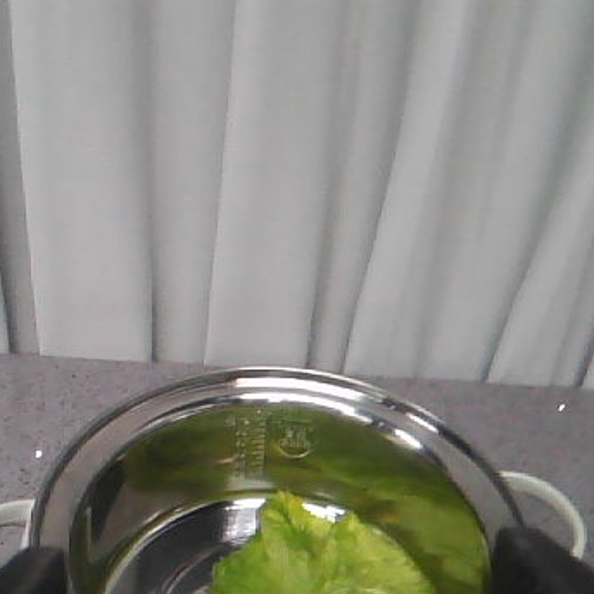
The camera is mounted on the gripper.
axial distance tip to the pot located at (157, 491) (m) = 0.324
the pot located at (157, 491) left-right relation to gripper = left
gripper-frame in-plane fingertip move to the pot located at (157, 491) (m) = left 0.060, down 0.165
